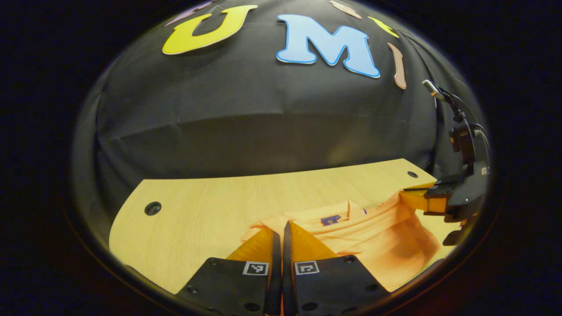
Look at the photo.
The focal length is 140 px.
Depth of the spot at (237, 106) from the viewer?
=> 32.3 cm.
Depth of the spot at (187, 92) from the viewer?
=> 27.6 cm.
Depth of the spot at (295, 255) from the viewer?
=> 7.7 cm.
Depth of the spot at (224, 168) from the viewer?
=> 38.6 cm.
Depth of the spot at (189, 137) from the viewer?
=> 32.6 cm.
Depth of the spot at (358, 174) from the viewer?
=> 39.1 cm.
